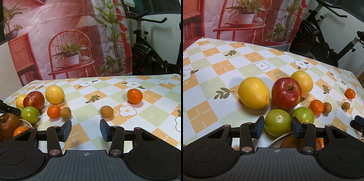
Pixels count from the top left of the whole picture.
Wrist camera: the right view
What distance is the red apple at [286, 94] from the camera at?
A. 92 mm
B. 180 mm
B
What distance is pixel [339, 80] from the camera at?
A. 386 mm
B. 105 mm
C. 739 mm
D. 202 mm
A
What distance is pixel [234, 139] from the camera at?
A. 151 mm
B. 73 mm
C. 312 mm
A
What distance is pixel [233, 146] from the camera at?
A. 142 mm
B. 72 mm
A
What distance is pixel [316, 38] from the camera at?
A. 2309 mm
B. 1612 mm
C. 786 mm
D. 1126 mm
D
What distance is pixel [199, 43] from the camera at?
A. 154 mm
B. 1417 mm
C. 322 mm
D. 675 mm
C
